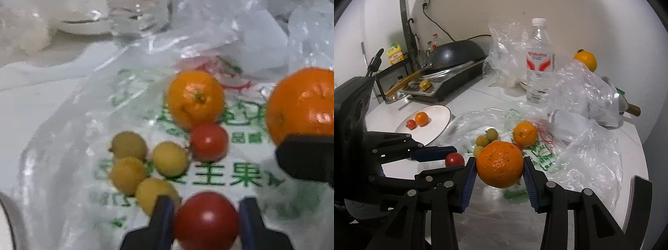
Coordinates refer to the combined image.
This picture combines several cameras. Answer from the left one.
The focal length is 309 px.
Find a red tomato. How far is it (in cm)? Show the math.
Location: (207, 223)
Opposite edges: (180, 245), (234, 205)
Span in the image = sqrt((234 - 180)^2 + (245 - 205)^2) = 67 px
Physical span ≈ 2.5 cm
Depth = focal length * physical span / span in the image = 309 * 2.5 / 67 = 11.5 cm
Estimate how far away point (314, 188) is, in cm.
19.8
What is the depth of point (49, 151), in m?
0.178
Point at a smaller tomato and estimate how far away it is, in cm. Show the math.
Location: (210, 140)
Opposite edges: (189, 141), (229, 143)
Span in the image = sqrt((229 - 189)^2 + (143 - 141)^2) = 40 px
Physical span ≈ 2.8 cm
Depth = focal length * physical span / span in the image = 309 * 2.8 / 40 = 21.6 cm
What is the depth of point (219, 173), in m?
0.216
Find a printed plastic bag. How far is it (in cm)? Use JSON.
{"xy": [207, 177], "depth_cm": 21.4}
